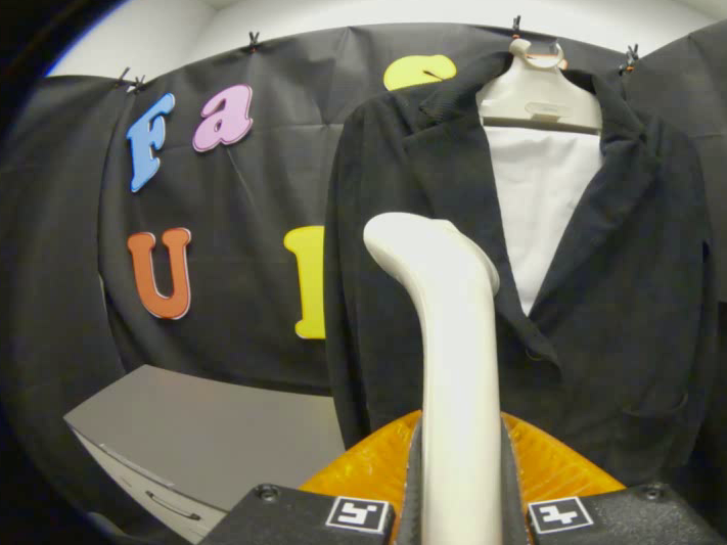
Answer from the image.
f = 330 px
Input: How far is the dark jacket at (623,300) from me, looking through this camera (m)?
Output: Approx. 0.216 m
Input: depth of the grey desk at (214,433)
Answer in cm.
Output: Approx. 39.8 cm
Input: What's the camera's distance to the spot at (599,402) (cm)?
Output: Approx. 22.3 cm
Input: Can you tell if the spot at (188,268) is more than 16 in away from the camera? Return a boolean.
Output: True
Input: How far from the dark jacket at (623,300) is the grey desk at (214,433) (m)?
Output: Approx. 0.552 m
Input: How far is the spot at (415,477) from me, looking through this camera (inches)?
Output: Approx. 3.3 in
